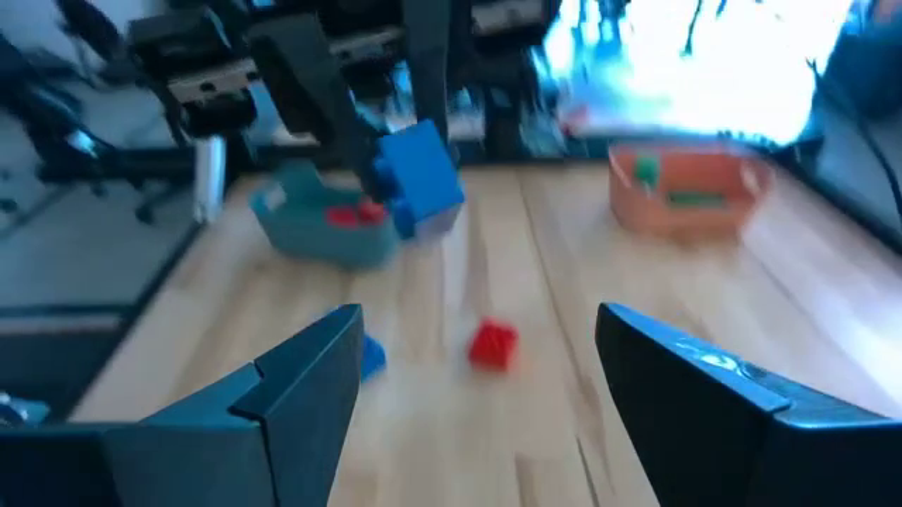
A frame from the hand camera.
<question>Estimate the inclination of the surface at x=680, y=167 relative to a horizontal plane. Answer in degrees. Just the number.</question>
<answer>69</answer>
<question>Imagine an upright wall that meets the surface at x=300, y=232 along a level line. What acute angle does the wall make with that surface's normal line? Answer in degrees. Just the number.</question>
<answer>88</answer>
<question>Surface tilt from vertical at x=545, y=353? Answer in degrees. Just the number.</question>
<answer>90</answer>
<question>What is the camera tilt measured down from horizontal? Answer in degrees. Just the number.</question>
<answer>37</answer>
